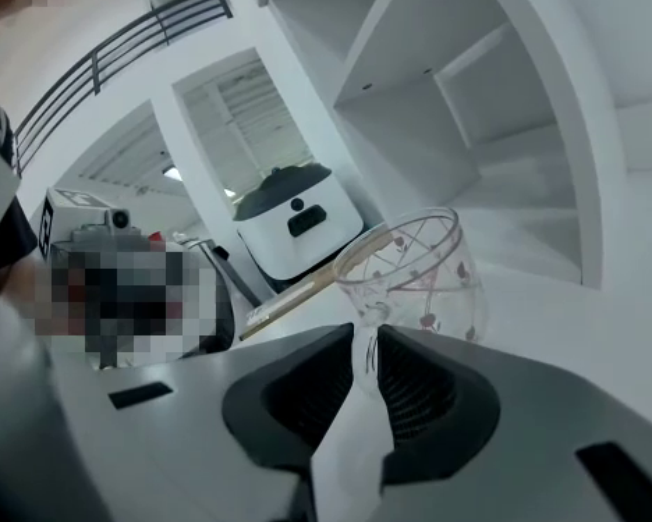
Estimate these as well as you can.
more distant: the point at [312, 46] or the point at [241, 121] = point at [241, 121]
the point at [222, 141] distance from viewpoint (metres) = 2.8
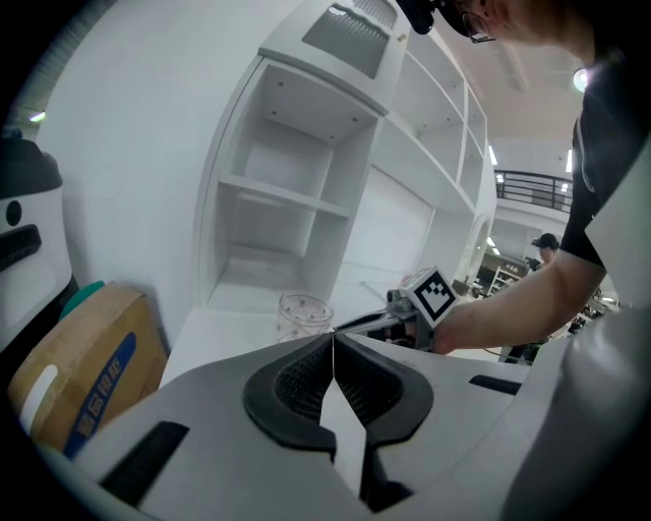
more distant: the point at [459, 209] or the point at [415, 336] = point at [459, 209]
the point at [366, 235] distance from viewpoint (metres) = 0.7
